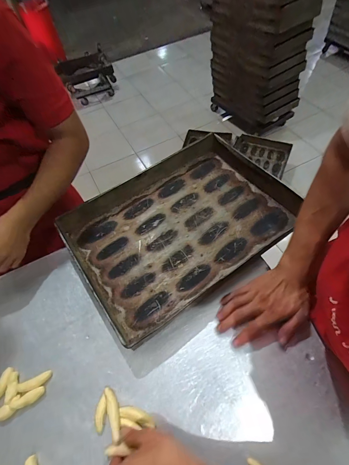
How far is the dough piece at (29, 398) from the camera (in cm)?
47.0
